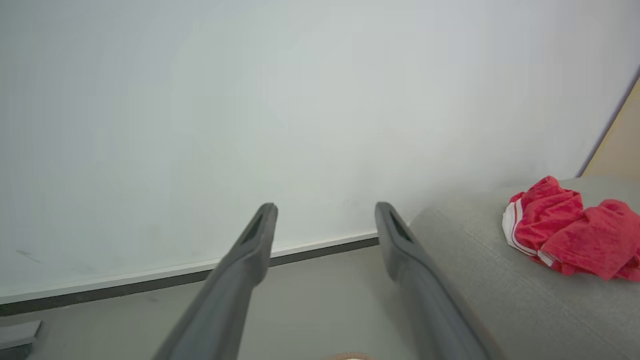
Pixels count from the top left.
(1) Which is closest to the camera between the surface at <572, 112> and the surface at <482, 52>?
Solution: The surface at <482, 52>
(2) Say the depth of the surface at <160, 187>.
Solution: ~0.542 meters
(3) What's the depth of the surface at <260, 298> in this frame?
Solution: ~0.681 meters
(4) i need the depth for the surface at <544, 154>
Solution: ~1.087 meters
